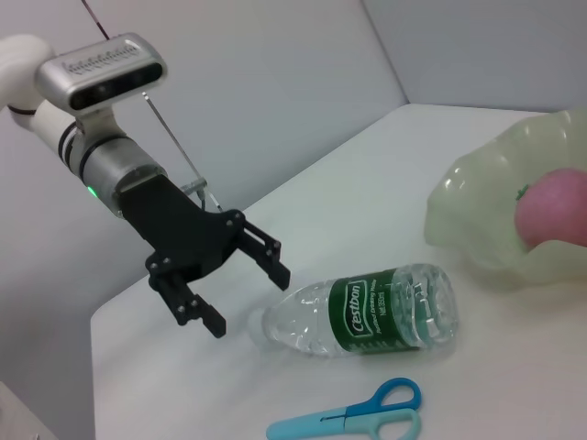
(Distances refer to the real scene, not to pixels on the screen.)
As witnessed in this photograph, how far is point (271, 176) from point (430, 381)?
1.843ft

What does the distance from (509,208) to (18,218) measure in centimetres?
62.7

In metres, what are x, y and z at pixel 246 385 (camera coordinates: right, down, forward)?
(-0.047, 0.145, 0.492)

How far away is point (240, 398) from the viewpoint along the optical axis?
1.575 ft

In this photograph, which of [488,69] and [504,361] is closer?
[504,361]

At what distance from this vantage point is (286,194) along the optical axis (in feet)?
2.753

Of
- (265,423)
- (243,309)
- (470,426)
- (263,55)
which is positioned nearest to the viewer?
(470,426)

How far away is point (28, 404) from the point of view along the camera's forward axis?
837 mm

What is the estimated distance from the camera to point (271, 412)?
1.466ft

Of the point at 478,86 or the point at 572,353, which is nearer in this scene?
the point at 572,353

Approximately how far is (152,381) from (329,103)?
0.516m

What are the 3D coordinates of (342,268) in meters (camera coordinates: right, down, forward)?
(0.045, 0.049, 0.579)

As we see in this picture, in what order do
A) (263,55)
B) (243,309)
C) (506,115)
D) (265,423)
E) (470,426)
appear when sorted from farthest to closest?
1. (263,55)
2. (506,115)
3. (243,309)
4. (265,423)
5. (470,426)

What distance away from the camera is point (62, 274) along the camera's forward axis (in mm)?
804

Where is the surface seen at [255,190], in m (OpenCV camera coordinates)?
(-0.072, -0.051, 0.905)

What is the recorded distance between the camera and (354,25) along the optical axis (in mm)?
864

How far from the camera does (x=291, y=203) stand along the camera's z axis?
0.799 meters

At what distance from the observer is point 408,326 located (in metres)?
0.395

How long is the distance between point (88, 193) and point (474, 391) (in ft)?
2.006

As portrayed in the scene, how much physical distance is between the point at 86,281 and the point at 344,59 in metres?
0.518

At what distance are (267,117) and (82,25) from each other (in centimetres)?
28.6

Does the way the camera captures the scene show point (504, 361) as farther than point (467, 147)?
No

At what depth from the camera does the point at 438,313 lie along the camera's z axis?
396 millimetres
